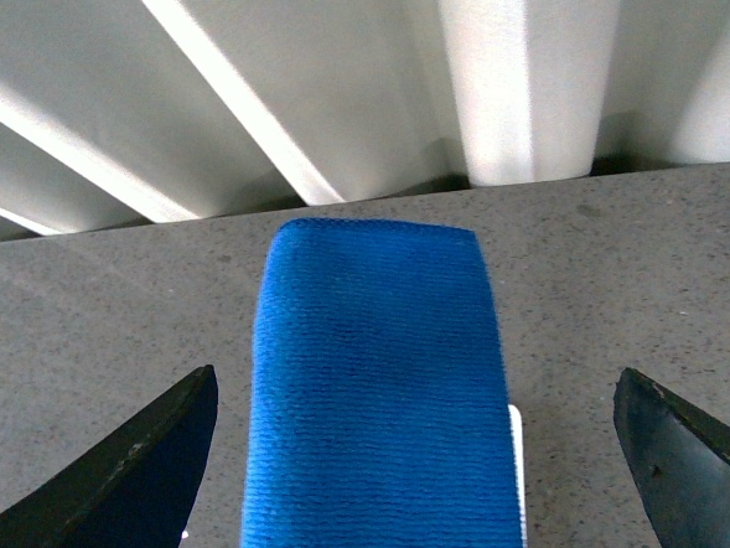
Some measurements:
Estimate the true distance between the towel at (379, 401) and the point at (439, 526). Roughly 4.3cm in a straight line.
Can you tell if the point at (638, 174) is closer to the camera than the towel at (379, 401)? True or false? false
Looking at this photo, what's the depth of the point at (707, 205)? About 31.5cm.
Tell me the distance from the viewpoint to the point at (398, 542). 14.7cm.
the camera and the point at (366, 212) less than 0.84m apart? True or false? true
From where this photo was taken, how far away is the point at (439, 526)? The camera is 15.1cm from the point at (439, 526).
